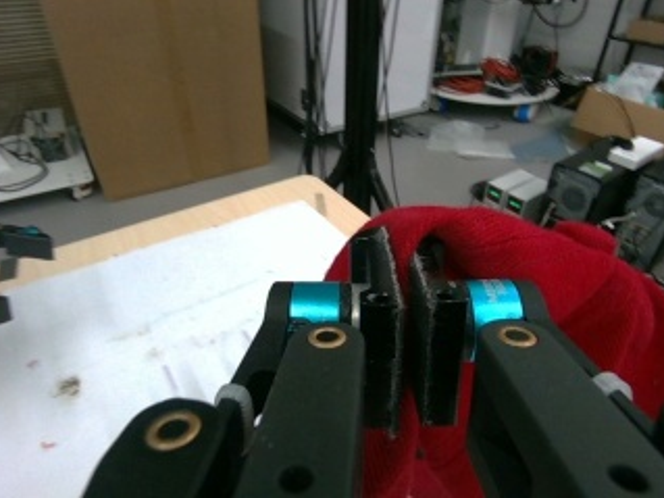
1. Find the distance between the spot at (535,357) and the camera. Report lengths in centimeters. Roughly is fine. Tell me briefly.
The camera sees the spot at (535,357) at a depth of 6 centimeters.
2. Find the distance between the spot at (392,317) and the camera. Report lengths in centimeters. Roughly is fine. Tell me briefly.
The camera sees the spot at (392,317) at a depth of 8 centimeters.
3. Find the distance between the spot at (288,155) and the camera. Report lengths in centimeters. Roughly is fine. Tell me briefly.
The camera sees the spot at (288,155) at a depth of 230 centimeters.
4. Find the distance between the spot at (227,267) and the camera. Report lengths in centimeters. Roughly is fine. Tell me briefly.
The camera sees the spot at (227,267) at a depth of 55 centimeters.
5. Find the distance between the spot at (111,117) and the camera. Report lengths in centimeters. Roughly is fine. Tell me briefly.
The camera sees the spot at (111,117) at a depth of 175 centimeters.
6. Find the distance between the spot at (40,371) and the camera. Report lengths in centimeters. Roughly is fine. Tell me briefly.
The camera sees the spot at (40,371) at a depth of 42 centimeters.
